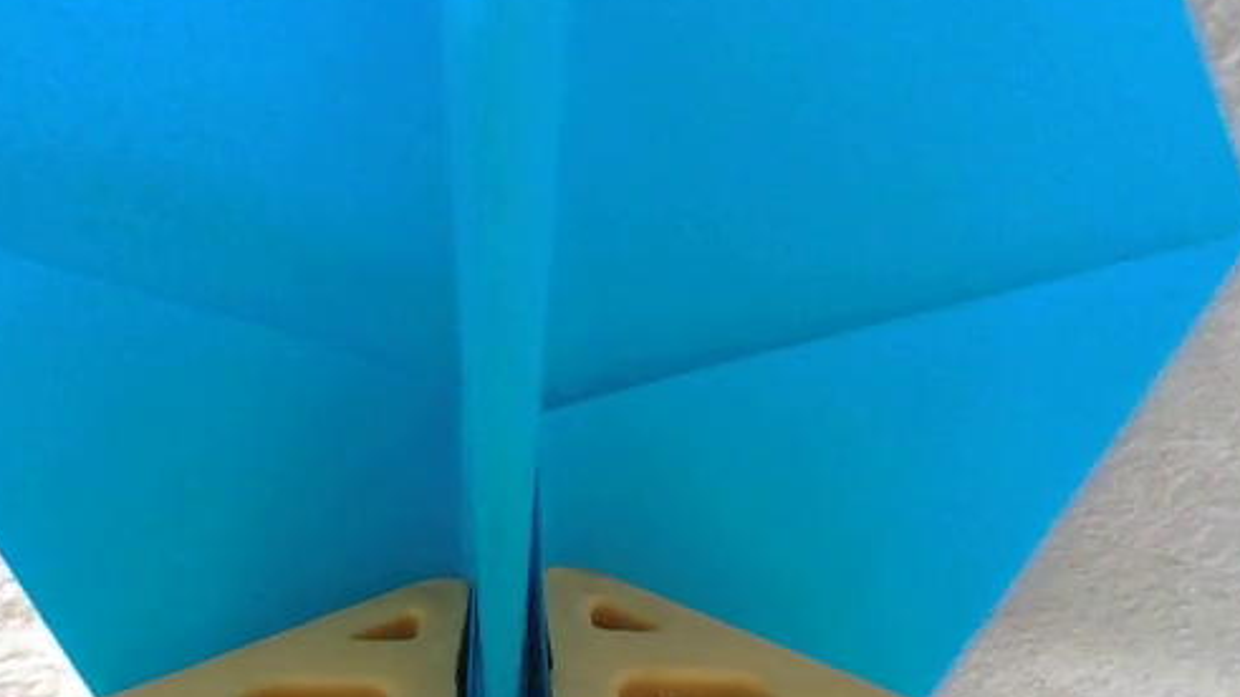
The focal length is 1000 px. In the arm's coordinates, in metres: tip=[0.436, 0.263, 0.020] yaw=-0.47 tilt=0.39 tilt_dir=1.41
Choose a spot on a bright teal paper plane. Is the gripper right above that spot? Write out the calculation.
Bright teal paper plane: at (208, 114)
Where the gripper would land: (508, 618)
Error right in the picture ~ -0.028 m
Error up in the picture ~ 0.046 m
Picture right, in the arm's axes = (cos(yaw), sin(yaw)) = (cos(-0.47), sin(-0.47)) = (0.892, -0.453)
Picture up, in the arm's axes = (-sin(yaw), cos(yaw)) = (0.453, 0.892)
Move = error right * picture right + error up * picture up = -0.028 * (0.892, -0.453) + 0.046 * (0.453, 0.892) = (-0.004, 0.054) m
New position = tip + move = (0.436, 0.263) + (-0.004, 0.054) = (0.432, 0.317) m
Distance to move = sqrt((-0.004)**2 + 0.054**2) = 0.054 m
Lined up (within 0.02 m)? 0.054 >= 0.02, so no
